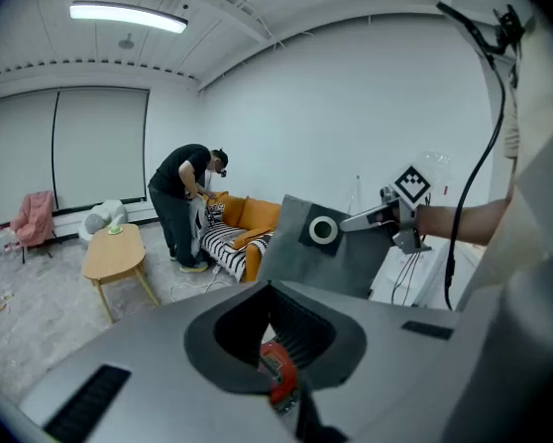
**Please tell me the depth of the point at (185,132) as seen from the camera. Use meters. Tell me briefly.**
Looks like 2.38 m.

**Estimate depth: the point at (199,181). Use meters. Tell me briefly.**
Roughly 2.34 m.

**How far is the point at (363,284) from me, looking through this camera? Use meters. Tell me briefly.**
Somewhere near 0.29 m.

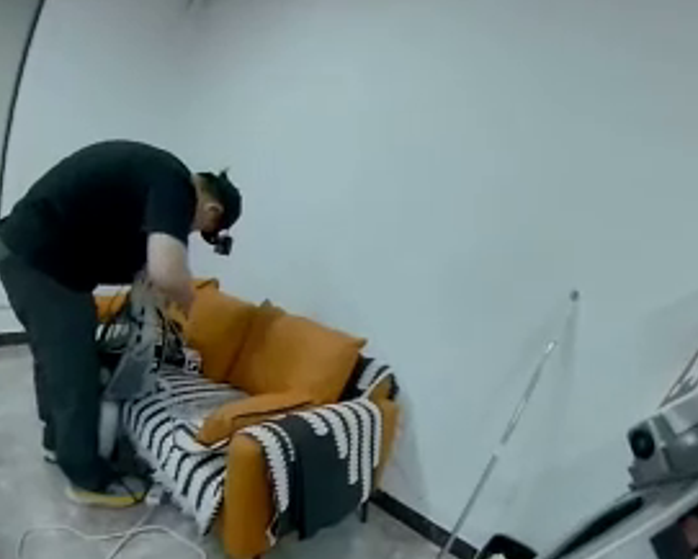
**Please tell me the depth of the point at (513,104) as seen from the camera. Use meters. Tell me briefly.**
Looks like 1.29 m.

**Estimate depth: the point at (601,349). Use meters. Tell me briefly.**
Roughly 1.01 m.

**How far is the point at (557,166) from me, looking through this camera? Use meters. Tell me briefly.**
Somewhere near 1.17 m.

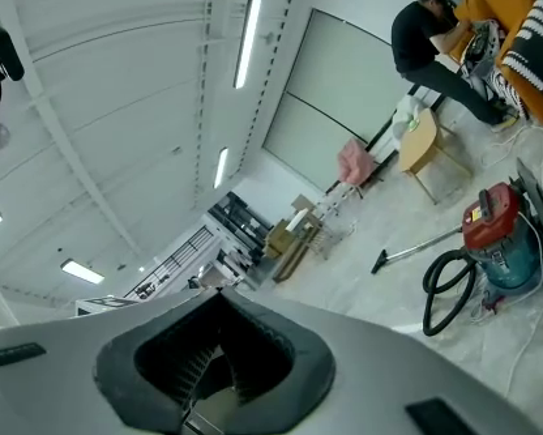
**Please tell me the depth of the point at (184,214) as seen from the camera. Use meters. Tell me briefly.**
Looks like 4.45 m.

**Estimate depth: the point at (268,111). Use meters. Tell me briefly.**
Roughly 4.28 m.

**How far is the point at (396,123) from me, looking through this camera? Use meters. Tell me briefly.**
Somewhere near 2.83 m.

